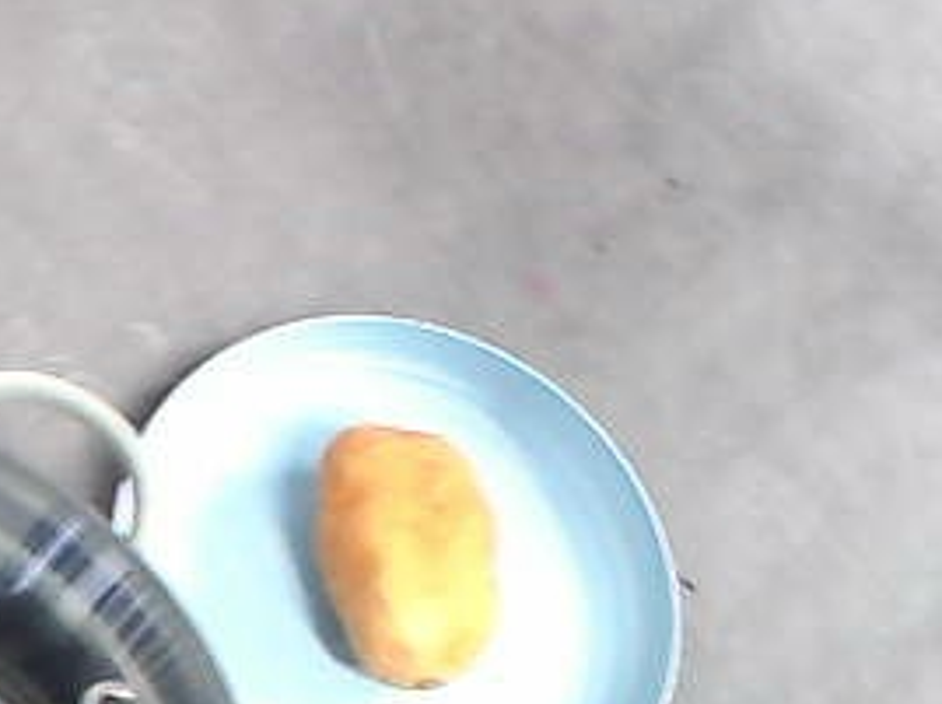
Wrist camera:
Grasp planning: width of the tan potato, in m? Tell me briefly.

About 0.057 m, judging by the image.

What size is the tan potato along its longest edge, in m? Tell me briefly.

It comes to about 0.086 m.

